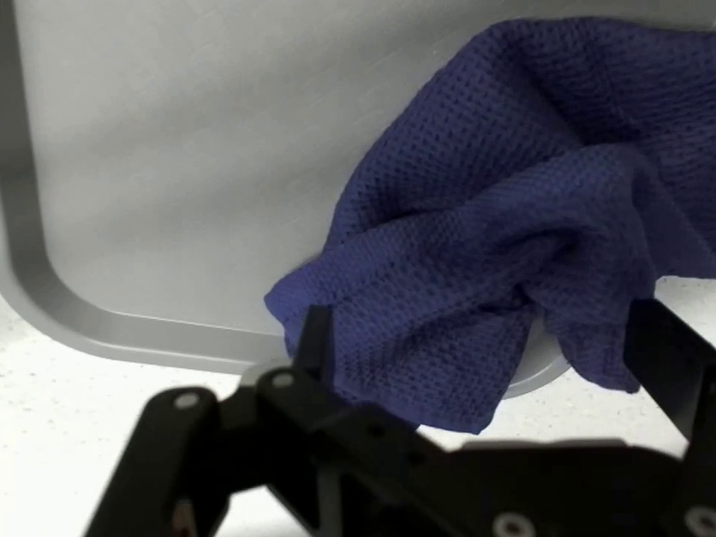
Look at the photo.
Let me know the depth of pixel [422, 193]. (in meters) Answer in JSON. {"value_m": 0.233}
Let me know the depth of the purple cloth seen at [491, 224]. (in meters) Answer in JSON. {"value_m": 0.221}
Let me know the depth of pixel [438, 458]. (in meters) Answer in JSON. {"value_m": 0.083}
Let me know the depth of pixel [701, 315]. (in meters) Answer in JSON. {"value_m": 0.309}
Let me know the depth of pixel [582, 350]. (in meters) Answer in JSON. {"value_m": 0.243}
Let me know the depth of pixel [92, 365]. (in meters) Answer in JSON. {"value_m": 0.321}
